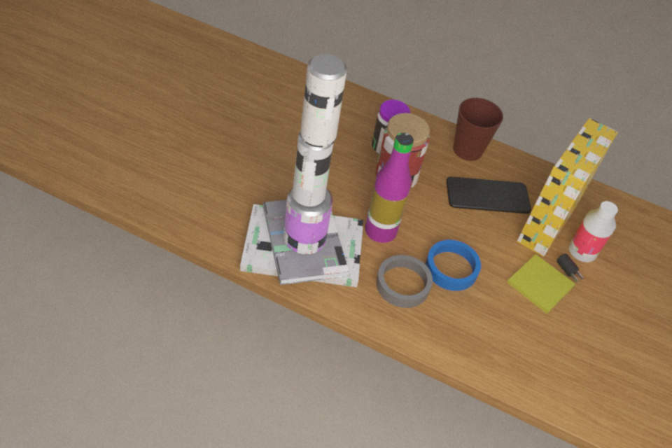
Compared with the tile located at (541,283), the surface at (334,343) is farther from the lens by 0.66 metres.
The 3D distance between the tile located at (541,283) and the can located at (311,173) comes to 0.48 metres.
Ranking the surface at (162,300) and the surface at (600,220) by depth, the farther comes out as the surface at (162,300).
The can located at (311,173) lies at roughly 1.11 metres from the camera.
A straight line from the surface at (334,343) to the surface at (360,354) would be 0.07 metres long.
